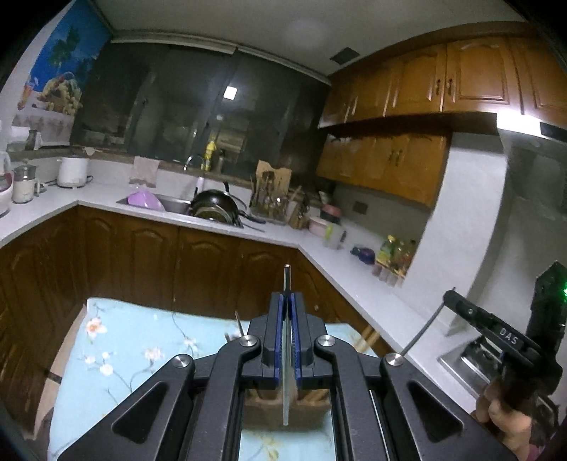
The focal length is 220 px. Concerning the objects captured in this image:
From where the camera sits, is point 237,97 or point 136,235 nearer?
point 136,235

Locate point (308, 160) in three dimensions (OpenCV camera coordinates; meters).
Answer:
(0.225, -0.685, 1.825)

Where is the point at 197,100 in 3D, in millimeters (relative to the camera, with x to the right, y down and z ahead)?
(-667, -1103, 1427)

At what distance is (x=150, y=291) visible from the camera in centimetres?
103.4

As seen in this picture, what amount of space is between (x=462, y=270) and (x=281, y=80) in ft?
6.136

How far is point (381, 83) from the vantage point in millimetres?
1088

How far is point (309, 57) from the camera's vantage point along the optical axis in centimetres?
136.2

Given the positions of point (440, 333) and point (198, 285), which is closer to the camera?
point (440, 333)

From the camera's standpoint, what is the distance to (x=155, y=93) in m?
1.296

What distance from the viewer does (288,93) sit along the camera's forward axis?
1.612 metres

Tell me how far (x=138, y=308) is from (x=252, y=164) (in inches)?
58.40

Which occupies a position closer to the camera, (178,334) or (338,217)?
(178,334)

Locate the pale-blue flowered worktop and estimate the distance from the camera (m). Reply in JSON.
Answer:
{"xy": [135, 340], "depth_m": 0.347}

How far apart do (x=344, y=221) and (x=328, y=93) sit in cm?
119.5

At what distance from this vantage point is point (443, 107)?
26.16 inches

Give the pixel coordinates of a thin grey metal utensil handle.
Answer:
[287, 277]

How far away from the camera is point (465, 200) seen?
0.710m

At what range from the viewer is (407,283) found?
96.2 centimetres

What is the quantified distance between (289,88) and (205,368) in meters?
2.044
